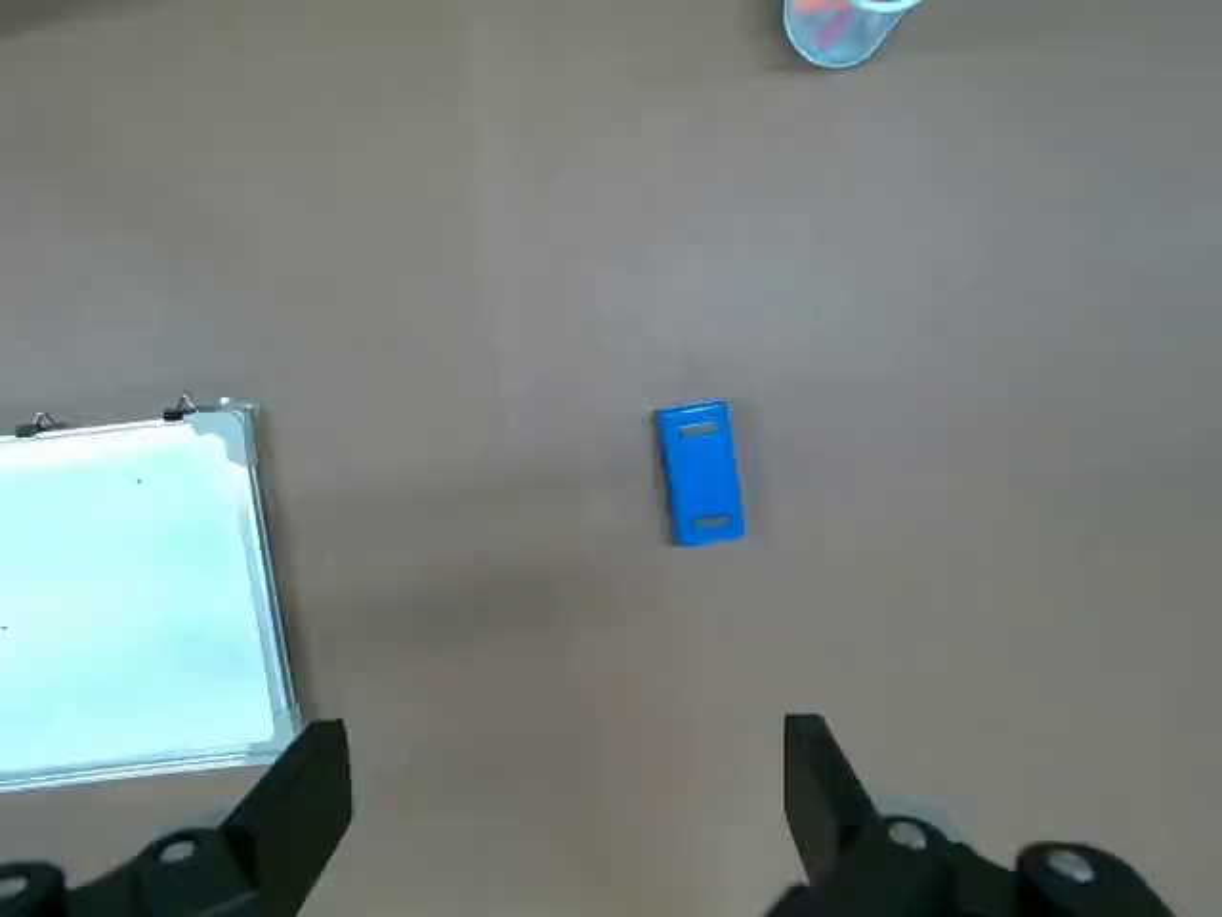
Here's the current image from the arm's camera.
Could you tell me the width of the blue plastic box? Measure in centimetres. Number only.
5.4

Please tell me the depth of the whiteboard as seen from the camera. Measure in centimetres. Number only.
60.6

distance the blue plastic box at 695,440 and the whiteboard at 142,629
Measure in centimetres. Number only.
48.0

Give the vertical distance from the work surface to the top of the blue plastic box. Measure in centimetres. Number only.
3.1

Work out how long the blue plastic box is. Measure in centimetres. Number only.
10.9

